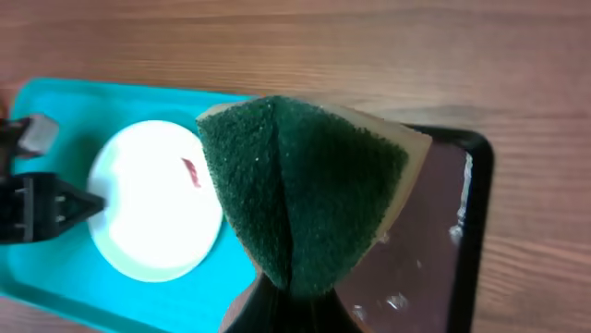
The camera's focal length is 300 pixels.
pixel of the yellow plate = Not in the image
sponge pixel = x=305, y=185
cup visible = False
